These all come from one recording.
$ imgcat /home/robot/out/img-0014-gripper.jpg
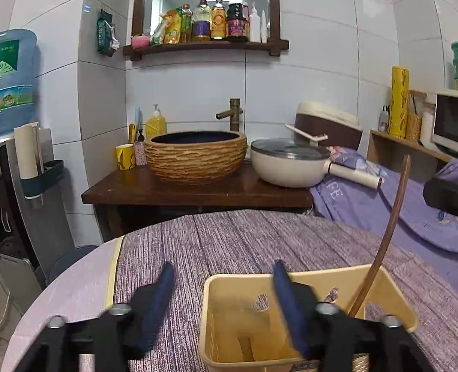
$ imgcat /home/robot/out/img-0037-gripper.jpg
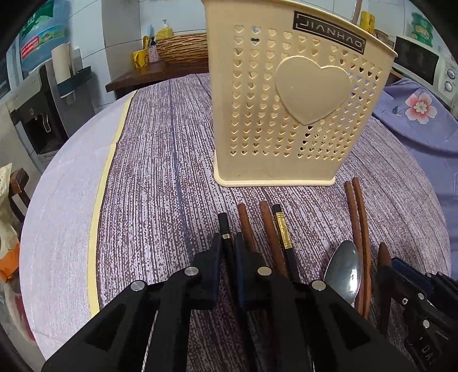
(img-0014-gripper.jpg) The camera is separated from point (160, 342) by 23.2 centimeters.
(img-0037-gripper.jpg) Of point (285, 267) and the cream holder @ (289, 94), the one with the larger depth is point (285, 267).
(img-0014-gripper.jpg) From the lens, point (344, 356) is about 4.8 centimeters away.
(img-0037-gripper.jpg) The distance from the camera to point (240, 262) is 8.6 centimeters.
